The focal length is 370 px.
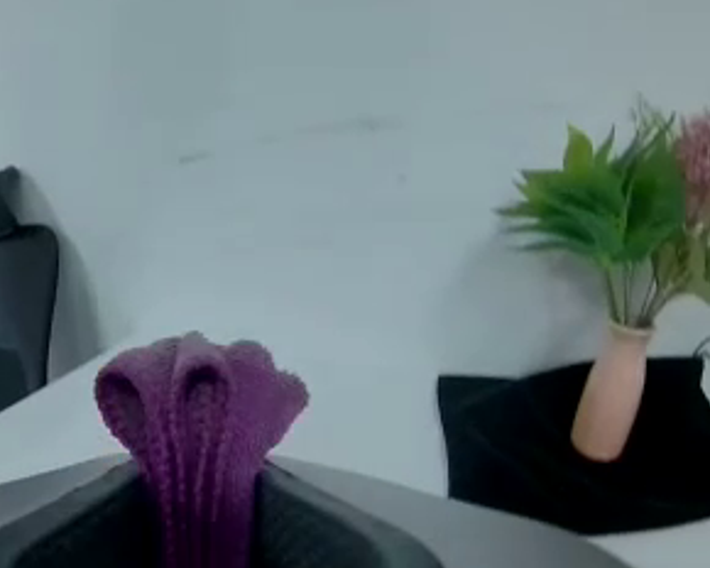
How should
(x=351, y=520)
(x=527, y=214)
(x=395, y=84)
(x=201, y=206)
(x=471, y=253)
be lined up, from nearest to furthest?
(x=351, y=520)
(x=527, y=214)
(x=395, y=84)
(x=471, y=253)
(x=201, y=206)

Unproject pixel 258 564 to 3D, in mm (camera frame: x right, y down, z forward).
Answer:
(-21, 78, 87)

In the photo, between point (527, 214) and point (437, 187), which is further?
point (437, 187)

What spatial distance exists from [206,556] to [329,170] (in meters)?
0.430

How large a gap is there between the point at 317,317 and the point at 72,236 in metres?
0.528

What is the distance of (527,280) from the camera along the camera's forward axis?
1.469ft

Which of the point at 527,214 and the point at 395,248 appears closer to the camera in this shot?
the point at 527,214

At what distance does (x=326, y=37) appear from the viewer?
1.313ft

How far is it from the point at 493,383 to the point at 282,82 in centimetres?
44.8

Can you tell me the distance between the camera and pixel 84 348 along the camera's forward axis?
67.6 cm

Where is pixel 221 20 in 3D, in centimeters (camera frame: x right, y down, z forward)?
(-15.3, -35.8, 41.0)

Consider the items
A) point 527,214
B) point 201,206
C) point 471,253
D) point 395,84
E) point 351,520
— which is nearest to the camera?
point 351,520

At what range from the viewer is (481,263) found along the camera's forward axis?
454mm

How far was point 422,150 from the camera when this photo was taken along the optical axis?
426mm

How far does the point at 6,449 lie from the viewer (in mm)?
278

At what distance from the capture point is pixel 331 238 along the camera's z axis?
48.1 centimetres

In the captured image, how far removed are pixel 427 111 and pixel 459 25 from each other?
10.1 centimetres

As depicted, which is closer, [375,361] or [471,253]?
[471,253]

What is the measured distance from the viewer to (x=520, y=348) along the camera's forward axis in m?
0.473

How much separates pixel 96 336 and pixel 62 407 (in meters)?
0.330

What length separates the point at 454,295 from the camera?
0.472m

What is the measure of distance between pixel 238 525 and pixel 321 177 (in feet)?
1.388

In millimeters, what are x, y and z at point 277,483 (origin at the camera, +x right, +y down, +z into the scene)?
(-16, 51, 87)
